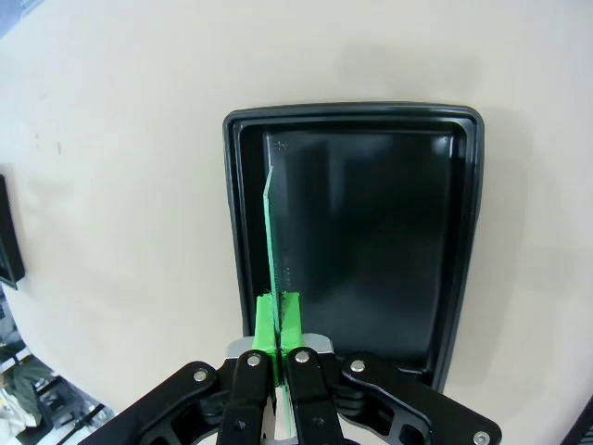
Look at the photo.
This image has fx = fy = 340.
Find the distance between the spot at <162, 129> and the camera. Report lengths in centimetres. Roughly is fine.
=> 23 cm
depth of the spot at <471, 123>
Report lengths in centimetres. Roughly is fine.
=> 14 cm
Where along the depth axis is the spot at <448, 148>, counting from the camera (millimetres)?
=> 170 mm
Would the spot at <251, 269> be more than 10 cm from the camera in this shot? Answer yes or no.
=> Yes
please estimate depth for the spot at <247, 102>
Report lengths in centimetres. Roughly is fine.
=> 20 cm
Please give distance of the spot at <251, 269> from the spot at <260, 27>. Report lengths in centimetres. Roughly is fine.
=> 16 cm
